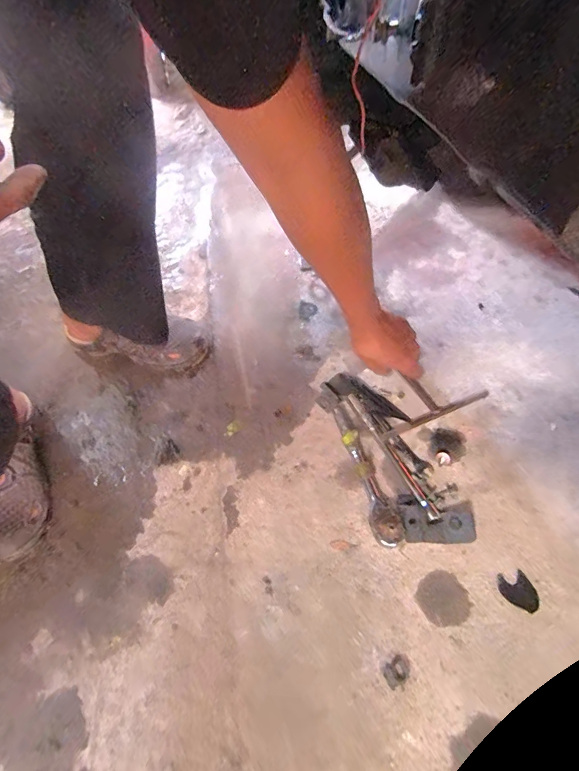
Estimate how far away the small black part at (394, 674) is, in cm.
36.8
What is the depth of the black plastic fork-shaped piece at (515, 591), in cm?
40.6
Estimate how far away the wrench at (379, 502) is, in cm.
48.7
